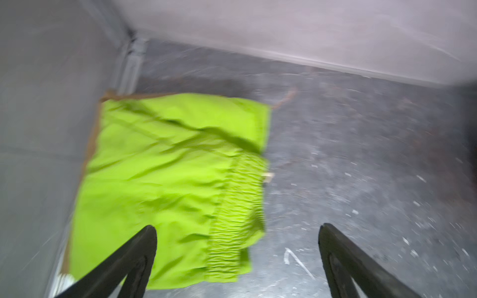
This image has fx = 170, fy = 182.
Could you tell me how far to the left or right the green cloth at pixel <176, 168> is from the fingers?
Left 8.5 centimeters

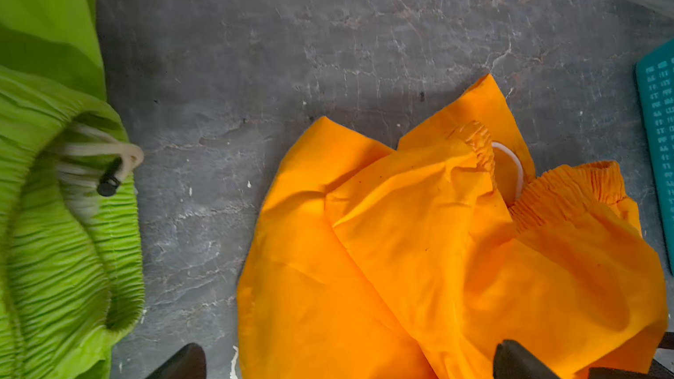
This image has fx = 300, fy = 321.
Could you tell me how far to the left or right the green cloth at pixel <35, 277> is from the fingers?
Left 15.4 centimeters

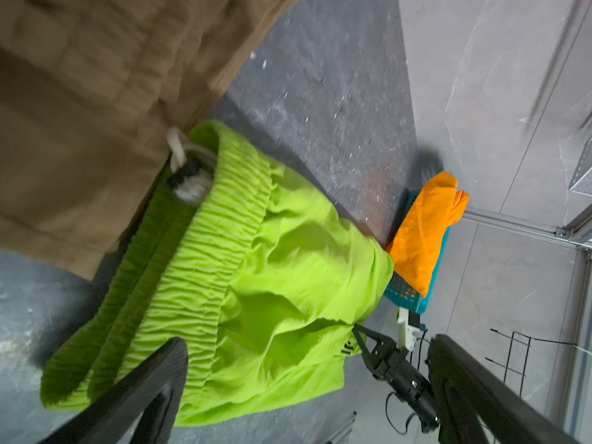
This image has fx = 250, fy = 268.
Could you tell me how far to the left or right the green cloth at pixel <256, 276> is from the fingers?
Left 3.7 centimeters

